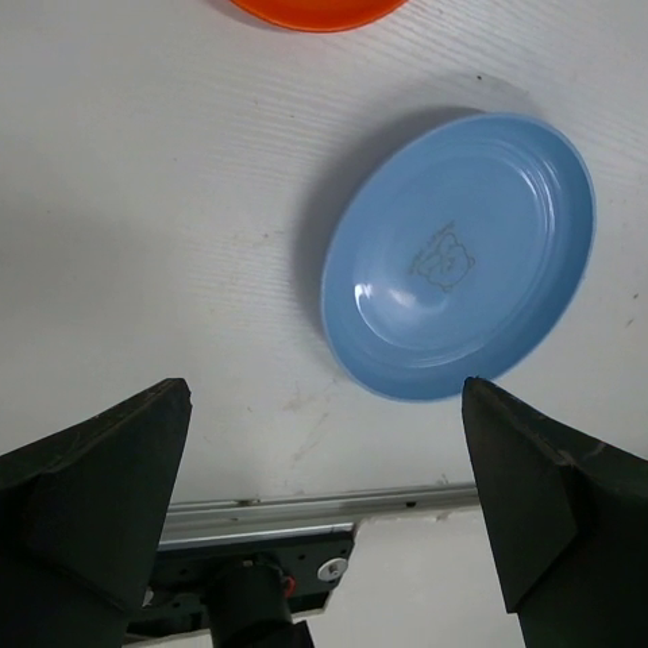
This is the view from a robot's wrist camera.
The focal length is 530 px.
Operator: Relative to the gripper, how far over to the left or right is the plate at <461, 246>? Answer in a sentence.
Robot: For the fingers to line up with the plate at <461, 246>, the hand should shift 3.3 inches to the right.
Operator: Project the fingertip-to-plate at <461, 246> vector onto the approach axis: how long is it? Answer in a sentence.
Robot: The gripper's remaining advance to be level with the plate at <461, 246> is 7.2 inches.
